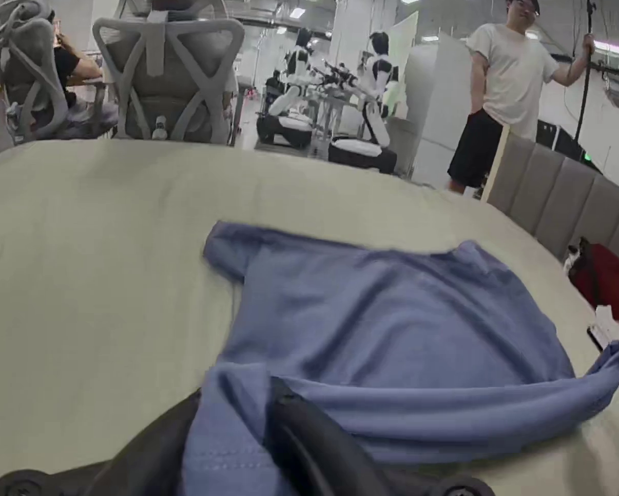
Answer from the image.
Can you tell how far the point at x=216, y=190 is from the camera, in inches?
around 22.5 inches
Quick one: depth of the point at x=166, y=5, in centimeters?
around 59.9 centimeters
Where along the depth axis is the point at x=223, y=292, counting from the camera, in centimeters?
around 31.5 centimeters
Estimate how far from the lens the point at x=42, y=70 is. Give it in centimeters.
around 73.4 centimeters
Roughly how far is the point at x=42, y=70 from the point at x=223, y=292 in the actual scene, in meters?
around 1.386 meters
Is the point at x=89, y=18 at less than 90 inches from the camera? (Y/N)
N
